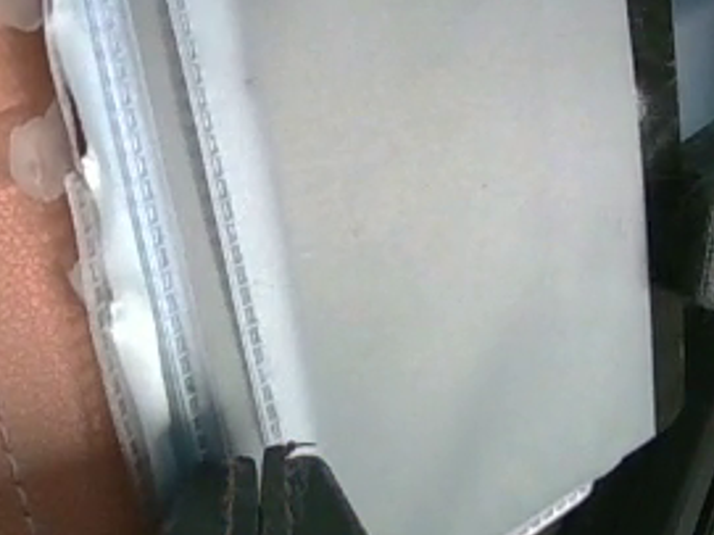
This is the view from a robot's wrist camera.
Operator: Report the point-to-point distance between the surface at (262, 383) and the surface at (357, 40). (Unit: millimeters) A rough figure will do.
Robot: Best guess: 32 millimetres.
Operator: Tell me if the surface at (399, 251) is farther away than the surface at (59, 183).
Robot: Yes
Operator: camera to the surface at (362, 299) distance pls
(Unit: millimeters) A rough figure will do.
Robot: It's about 101 millimetres away.
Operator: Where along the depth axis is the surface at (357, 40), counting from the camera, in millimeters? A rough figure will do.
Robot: It's about 92 millimetres away.
